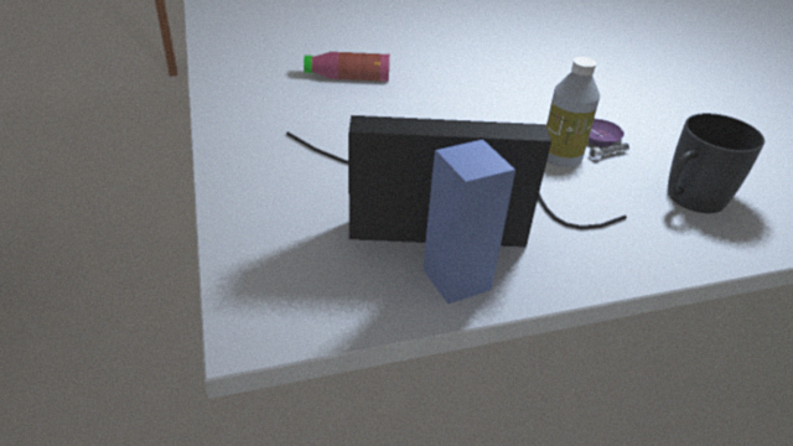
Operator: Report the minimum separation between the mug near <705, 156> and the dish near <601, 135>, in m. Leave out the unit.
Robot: 0.095
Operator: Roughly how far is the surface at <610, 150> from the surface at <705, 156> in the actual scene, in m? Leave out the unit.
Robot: 0.157
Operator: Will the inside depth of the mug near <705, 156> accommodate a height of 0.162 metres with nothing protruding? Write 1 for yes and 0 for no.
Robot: 0
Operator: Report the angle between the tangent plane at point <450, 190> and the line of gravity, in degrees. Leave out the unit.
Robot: 0
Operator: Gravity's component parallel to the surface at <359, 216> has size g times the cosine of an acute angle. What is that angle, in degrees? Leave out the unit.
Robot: 0
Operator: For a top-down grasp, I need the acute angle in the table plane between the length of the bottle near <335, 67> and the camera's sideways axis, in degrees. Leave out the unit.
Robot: 0
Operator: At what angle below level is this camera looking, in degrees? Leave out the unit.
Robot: 39
